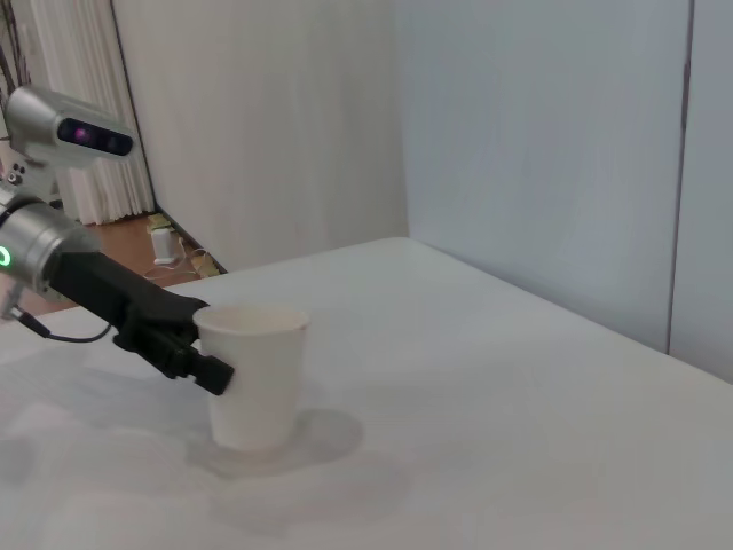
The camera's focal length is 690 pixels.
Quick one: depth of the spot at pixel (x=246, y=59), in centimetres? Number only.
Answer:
158.5
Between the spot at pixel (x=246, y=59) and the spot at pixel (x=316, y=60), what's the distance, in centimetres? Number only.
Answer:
39.6
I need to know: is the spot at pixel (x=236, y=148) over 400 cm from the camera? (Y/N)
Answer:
N
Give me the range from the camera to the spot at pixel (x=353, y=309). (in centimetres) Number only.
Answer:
70.9
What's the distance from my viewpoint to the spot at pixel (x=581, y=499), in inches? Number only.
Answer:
16.5
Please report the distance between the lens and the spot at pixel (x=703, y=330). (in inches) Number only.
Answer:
21.4
